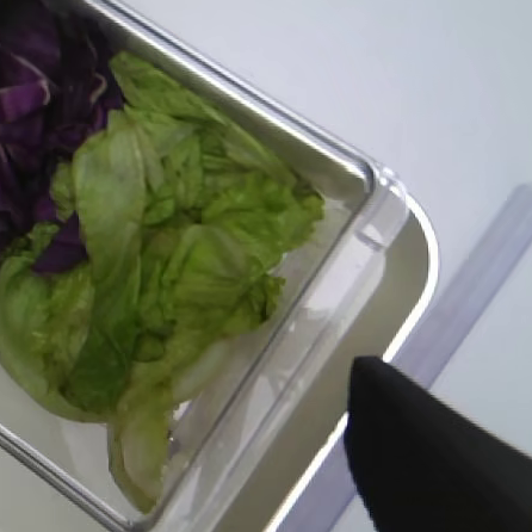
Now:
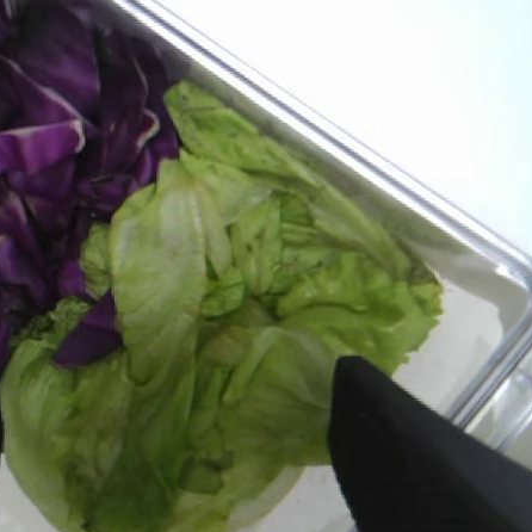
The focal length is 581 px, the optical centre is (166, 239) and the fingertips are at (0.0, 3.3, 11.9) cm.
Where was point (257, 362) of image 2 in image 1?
[186, 251]
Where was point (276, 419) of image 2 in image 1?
[202, 296]
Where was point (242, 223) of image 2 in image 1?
[172, 155]
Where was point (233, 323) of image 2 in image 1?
[167, 227]
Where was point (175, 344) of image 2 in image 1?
[125, 245]
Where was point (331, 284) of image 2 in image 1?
[239, 196]
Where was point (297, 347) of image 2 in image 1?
[214, 238]
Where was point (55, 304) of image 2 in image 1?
[32, 227]
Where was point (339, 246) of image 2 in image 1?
[245, 171]
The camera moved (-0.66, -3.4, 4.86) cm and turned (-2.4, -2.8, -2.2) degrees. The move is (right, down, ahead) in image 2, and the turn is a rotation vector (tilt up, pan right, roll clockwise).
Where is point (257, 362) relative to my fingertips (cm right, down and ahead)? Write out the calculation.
Same point in image 1: (186, 251)
Lens distortion: small
Corrected for the turn = (186, 251) rotated by (2.4, 2.8, 2.2) degrees = (214, 228)
Disparity in y = 228 − 362 = -134 px
Pixels from centre = 228 − 239 = -11 px
Depth = (focal length × move down − pixels from centre × move ahead) ÷ disparity = (581 × (-3.4) − (-11) × 4.86) ÷ (-134) = (-1975.4 − (-53.46)) ÷ (-134) = -1921.94 ÷ (-134) = 14.3 cm
Right of the camera = (x − centre x) × depth ÷ focal length = (257 − 166) × 14.3 ÷ 581 = 2.2 cm
Down from the camera = (y − centre y) × depth ÷ focal length = (362 − 239) × 14.3 ÷ 581 = 3.0 cm
Offset = (right, down, depth) − fingertips = (2.2, 3.0, 14.3) − (0.0, 3.3, 11.9) = (2.2, -0.3, 2.4) cm
Between the fingers? no
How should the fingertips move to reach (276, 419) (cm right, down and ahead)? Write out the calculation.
Same point in image 1: (202, 296)
Lens distortion: small
Corrected for the turn = (202, 296) rotated by (2.4, 2.8, 2.2) degrees = (229, 274)
Disparity in y = 274 − 419 = -145 px
Pixels from centre = 274 − 239 = 35 px
Depth = (focal length × move down − pixels from centre × move ahead) ÷ disparity = (581 × (-3.4) − 35 × 4.86) ÷ (-145) = (-1975.4 − 170.1) ÷ (-145) = -2145.5 ÷ (-145) = 14.8 cm
Right of the camera = (x − centre x) × depth ÷ focal length = (276 − 166) × 14.8 ÷ 581 = 2.8 cm
Down from the camera = (y − centre y) × depth ÷ focal length = (419 − 239) × 14.8 ÷ 581 = 4.6 cm
Offset = (right, down, depth) − fingertips = (2.8, 4.6, 14.8) − (0.0, 3.3, 11.9) = (2.8, 1.3, 2.9) cm
Between the fingers? no
